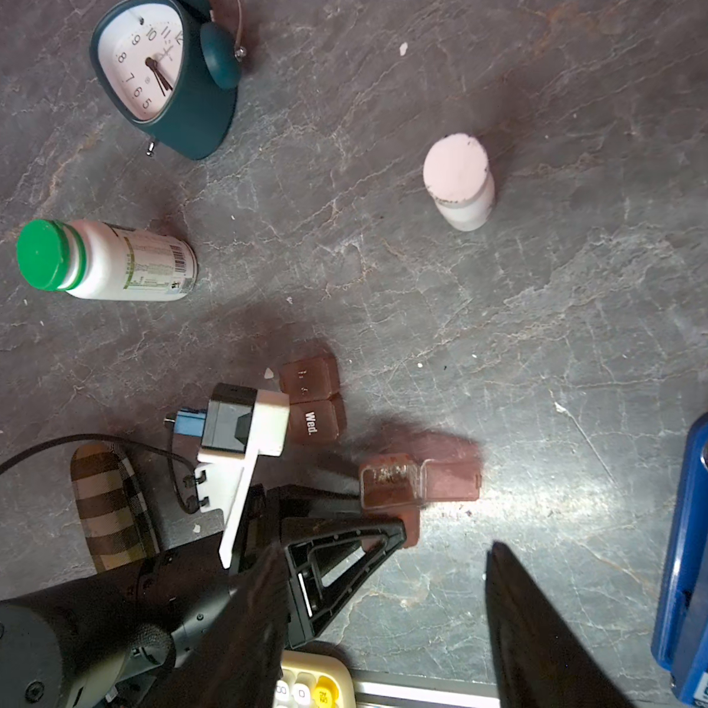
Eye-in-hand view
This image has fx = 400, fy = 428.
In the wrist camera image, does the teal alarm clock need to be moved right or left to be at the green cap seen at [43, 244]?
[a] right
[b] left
b

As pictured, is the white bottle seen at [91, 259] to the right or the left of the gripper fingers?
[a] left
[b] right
a

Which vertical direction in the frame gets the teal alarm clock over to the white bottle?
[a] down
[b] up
a

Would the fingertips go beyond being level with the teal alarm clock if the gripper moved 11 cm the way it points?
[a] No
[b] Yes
a

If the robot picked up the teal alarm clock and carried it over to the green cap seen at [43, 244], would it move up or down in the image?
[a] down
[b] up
a

